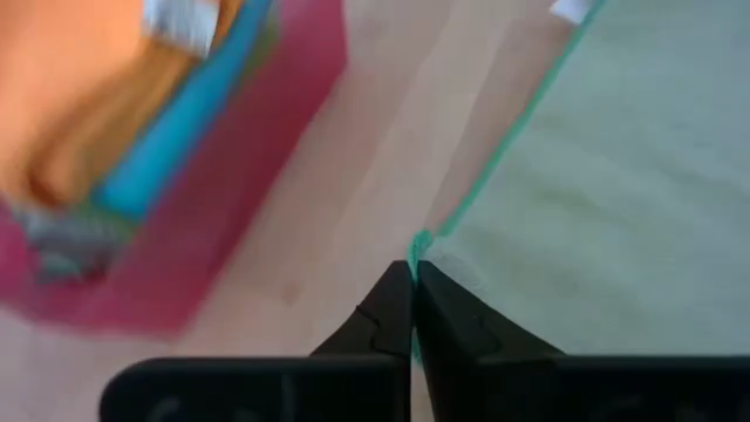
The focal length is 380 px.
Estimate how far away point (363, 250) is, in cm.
20.7
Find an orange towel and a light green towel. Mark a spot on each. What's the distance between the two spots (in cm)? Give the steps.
Orange towel: at (76, 151), depth ≈ 14.8 cm
Light green towel: at (594, 242), depth ≈ 18.8 cm
Difference across the image ≈ 23.0 cm
Depth difference = 18.8 − 14.8 = 4.0 cm
Total distance = √(difference across the image² + depth difference²) = √(23.0² + 4.0²) = 23.3 cm
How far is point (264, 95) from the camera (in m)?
0.214
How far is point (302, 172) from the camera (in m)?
0.241
